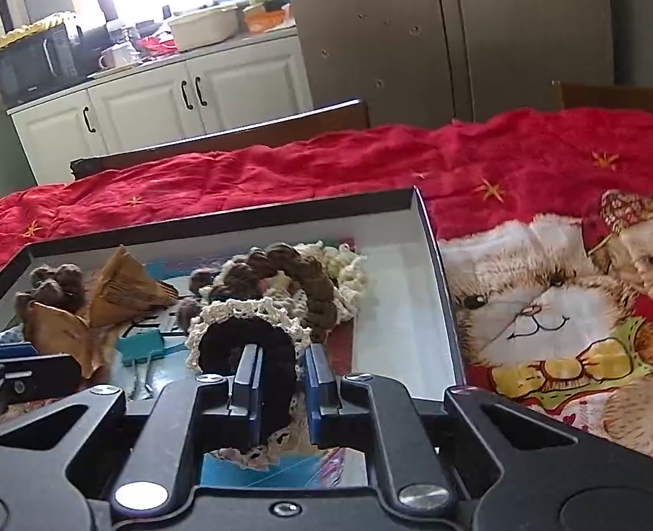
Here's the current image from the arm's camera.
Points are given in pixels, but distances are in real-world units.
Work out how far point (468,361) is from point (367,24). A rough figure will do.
1153 millimetres
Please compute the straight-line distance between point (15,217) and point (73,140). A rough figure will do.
1506 millimetres
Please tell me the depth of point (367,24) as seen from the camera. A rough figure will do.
1157 millimetres
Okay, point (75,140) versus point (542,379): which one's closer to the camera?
Point (542,379)
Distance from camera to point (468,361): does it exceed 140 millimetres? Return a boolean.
True
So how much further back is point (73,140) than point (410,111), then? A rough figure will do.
496 millimetres
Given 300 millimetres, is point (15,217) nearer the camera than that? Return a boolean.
False
